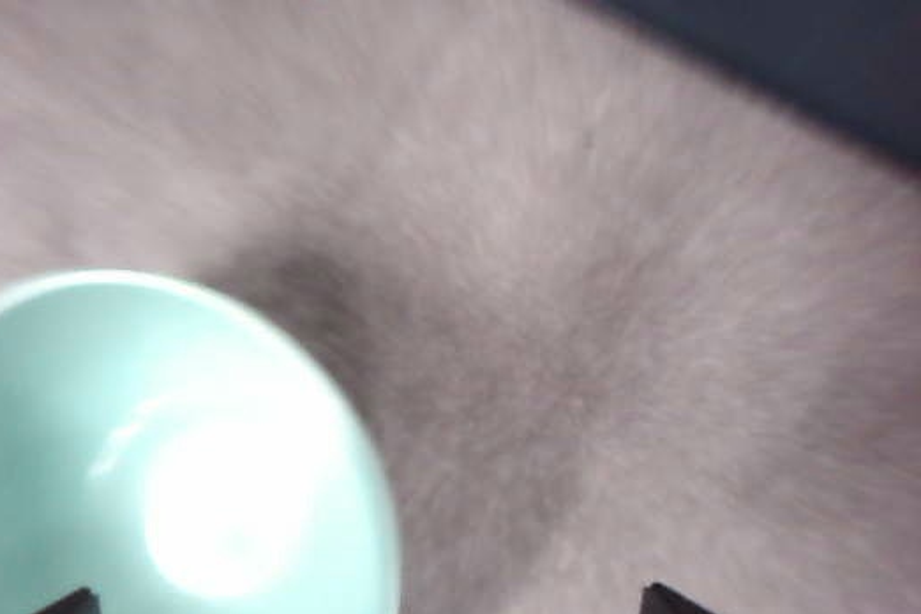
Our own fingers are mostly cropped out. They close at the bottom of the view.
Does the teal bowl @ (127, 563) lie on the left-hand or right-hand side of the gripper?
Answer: left
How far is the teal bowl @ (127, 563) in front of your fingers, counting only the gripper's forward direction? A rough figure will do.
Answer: 0.08m
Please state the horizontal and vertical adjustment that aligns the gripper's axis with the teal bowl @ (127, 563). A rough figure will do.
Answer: 0.06m left and 0.04m down
